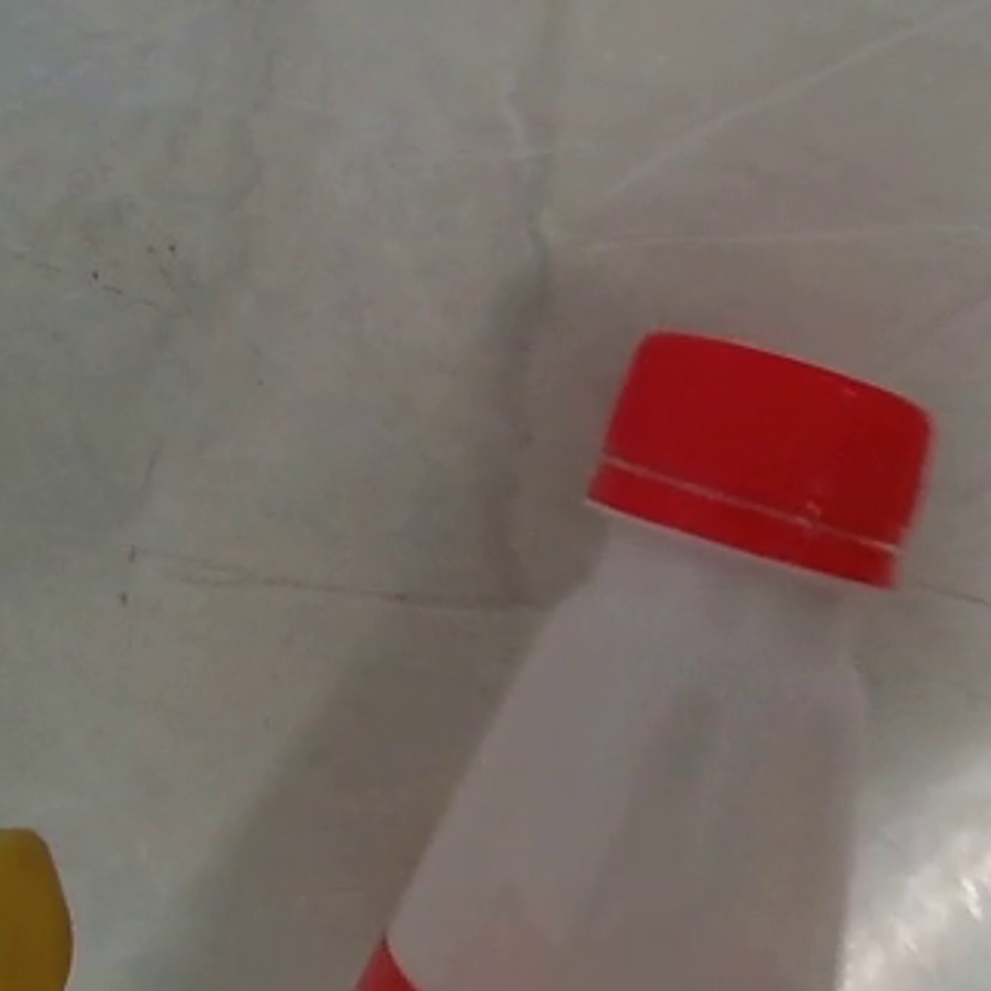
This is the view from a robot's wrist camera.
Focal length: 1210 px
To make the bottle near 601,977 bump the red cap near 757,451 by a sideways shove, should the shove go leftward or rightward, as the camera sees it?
Rightward
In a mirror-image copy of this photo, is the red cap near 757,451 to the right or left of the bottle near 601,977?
Left
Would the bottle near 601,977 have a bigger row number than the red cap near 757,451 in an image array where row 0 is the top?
Yes
